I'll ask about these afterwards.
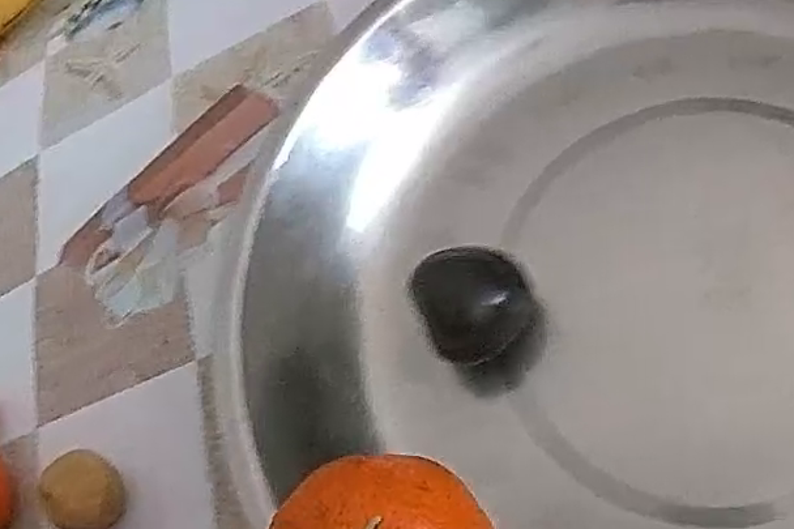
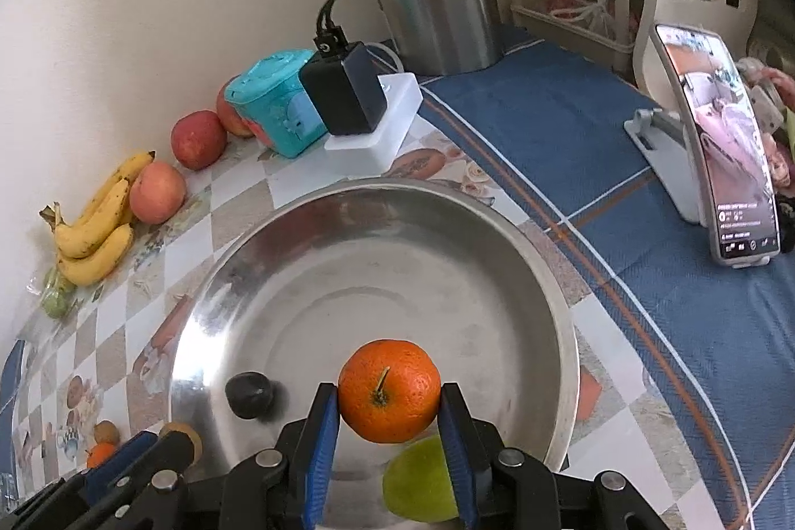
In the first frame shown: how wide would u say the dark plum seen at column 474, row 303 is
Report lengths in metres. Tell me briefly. I'd put it at 0.026 metres.
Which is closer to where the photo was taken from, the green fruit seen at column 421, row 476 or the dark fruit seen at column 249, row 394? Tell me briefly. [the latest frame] The green fruit sits closer.
